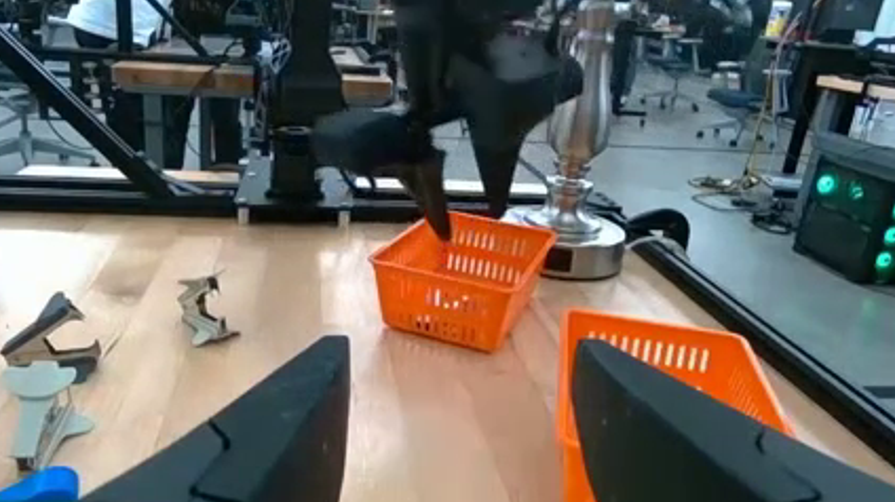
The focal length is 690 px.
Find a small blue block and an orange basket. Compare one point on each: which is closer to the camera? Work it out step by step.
Small blue block: pixel (49, 488), depth ≈ 30.9 cm
Orange basket: pixel (456, 285), depth ≈ 48.5 cm
Depths: 30.9 < 48.5
Closer: small blue block
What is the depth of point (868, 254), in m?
2.938
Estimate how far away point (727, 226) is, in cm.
357.7
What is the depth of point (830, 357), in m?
2.349
